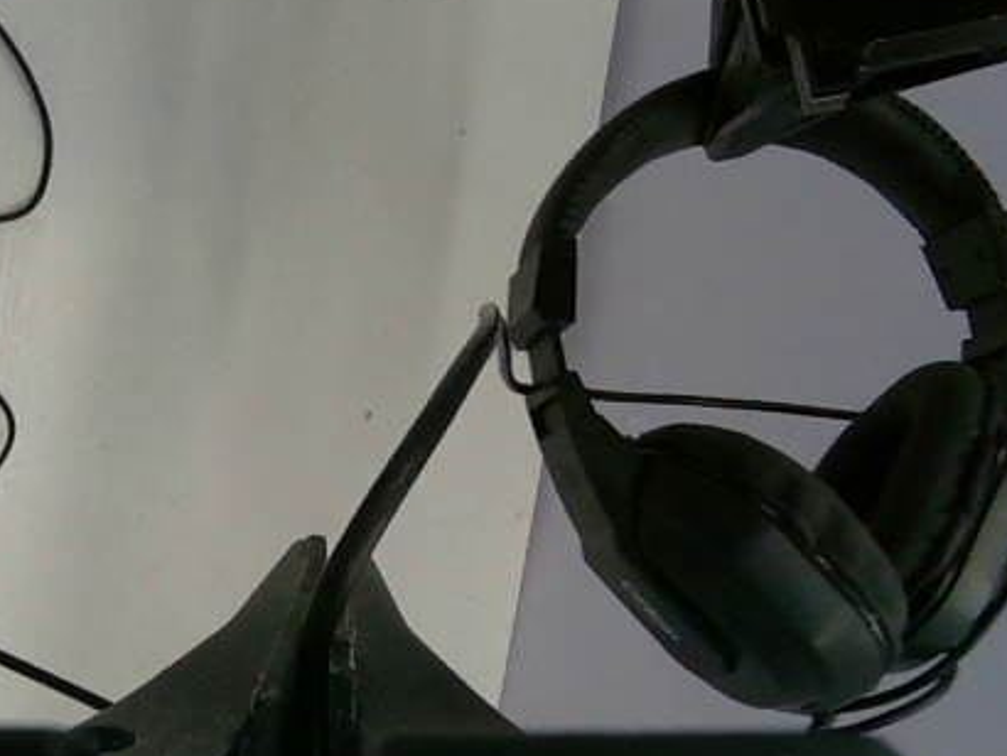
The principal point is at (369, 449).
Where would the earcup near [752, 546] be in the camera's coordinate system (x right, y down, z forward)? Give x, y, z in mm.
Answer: (97, 25, 243)
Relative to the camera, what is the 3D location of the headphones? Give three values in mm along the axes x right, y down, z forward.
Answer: (108, 34, 242)
